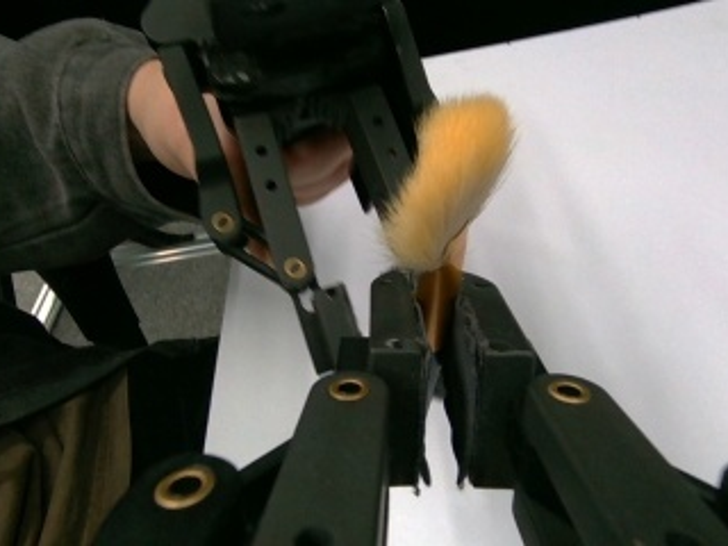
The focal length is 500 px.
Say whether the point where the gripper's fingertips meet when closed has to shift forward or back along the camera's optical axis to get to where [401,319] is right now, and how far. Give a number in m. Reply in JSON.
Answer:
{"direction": "back", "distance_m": 0.023}

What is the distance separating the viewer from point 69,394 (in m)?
0.37

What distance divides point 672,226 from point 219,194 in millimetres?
277

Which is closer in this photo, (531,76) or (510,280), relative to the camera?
(510,280)

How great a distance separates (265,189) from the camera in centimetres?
14.8

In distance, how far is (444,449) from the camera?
0.778ft

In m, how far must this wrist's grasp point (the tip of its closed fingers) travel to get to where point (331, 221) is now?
0.25

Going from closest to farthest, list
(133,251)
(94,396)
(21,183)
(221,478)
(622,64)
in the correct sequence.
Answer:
(221,478) → (21,183) → (94,396) → (622,64) → (133,251)

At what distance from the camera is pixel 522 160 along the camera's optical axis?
36.2cm

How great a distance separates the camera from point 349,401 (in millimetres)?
70

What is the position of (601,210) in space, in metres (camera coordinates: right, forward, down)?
(0.155, 0.316, -0.041)

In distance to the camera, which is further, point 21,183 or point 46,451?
point 46,451

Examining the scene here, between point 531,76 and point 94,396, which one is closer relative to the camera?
point 94,396

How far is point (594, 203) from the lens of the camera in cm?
32.1

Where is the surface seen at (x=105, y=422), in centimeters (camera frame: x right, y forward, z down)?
(-19.3, 37.5, 11.2)

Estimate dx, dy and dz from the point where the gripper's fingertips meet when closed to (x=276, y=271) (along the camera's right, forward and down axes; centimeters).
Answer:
(-3.8, 3.5, -0.7)

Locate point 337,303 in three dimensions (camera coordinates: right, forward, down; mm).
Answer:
(-7, 137, 8)

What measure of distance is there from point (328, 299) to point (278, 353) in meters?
0.17

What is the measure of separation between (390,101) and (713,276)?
0.22 meters

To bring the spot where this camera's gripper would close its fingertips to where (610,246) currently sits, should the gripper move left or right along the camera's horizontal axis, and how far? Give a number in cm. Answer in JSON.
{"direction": "right", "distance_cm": 13.8}

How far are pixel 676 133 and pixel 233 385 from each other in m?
0.35

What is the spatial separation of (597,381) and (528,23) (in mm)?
446

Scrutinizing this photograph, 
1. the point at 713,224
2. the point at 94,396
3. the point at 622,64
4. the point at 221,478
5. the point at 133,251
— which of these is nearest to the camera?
the point at 221,478

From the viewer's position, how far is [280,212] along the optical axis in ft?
0.48

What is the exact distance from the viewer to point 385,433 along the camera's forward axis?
0.06 m

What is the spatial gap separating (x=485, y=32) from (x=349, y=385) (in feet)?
1.88

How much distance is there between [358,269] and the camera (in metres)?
0.32
